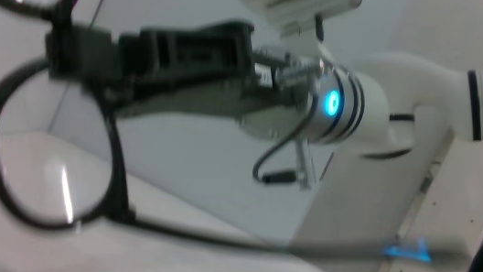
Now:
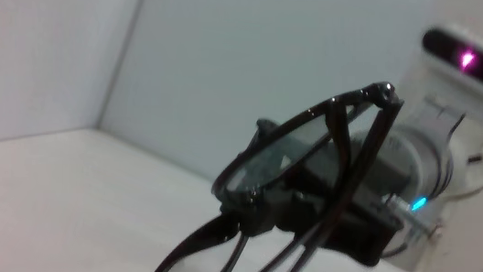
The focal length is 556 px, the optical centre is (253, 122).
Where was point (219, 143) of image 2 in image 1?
[177, 150]
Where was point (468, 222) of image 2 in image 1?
[427, 239]
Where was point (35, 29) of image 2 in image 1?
out of view
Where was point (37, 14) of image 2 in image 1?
out of view
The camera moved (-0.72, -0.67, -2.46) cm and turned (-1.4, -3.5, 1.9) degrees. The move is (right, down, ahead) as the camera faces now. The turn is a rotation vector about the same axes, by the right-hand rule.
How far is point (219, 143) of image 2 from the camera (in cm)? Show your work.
Match in image 1: (177, 150)
Lens distortion: small
Corrected for the turn = (177, 150) rotated by (1.4, 3.5, -1.9) degrees = (212, 138)
Disparity in x = 212 - 219 = -7 px, too small to triangulate
Depth by eye ≈ 83.7 cm
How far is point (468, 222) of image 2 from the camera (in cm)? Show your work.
Match in image 1: (427, 239)
Lens distortion: small
Corrected for the turn = (427, 239) rotated by (1.4, 3.5, -1.9) degrees = (468, 221)
Disparity in y = 221 - 222 = -1 px, too small to triangulate
Depth by eye ≈ 175.8 cm
